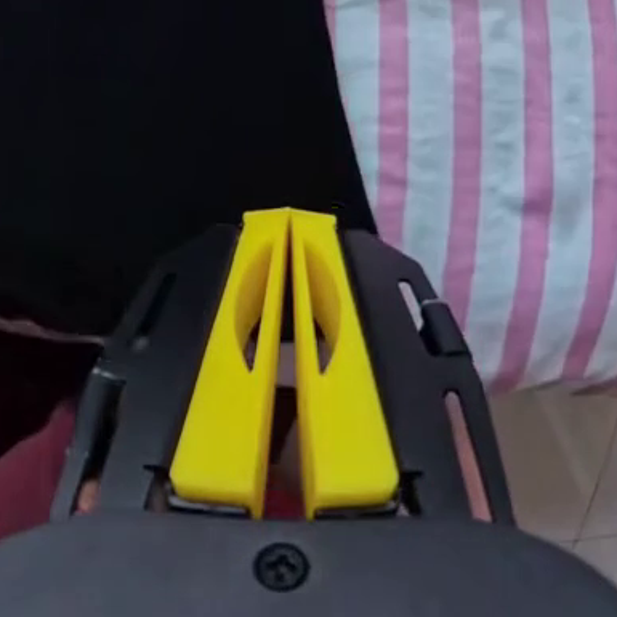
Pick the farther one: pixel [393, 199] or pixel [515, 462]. pixel [515, 462]
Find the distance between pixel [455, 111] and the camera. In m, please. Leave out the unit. 0.255
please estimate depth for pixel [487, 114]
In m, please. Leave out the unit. 0.253
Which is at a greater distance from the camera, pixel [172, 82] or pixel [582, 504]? pixel [582, 504]
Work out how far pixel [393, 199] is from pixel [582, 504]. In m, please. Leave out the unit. 1.350
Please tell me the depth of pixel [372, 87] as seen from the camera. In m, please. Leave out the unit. 0.260
